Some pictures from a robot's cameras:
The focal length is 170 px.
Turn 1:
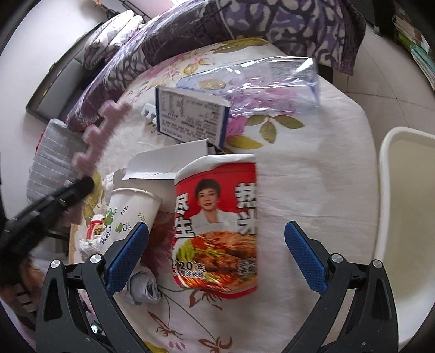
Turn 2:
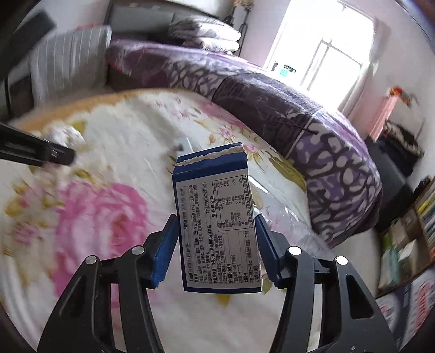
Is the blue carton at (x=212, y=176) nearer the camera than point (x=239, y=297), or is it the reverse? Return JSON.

{"estimate": "blue carton at (x=212, y=176)"}

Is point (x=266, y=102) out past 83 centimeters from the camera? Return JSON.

{"estimate": false}

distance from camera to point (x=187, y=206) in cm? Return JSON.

{"estimate_cm": 11}

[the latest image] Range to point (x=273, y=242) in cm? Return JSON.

{"estimate_cm": 8}

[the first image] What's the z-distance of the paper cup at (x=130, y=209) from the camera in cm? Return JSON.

{"estimate_cm": 14}

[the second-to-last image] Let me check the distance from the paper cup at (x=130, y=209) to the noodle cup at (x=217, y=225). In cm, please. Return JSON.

{"estimate_cm": 10}

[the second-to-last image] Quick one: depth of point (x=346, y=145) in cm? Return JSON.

{"estimate_cm": 11}

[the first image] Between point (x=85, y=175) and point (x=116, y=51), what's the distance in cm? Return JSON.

{"estimate_cm": 165}

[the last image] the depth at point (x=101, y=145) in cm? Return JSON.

{"estimate_cm": 21}

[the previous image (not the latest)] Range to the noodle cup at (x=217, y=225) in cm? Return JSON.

{"estimate_cm": 9}

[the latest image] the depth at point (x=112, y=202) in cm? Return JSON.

{"estimate_cm": 16}

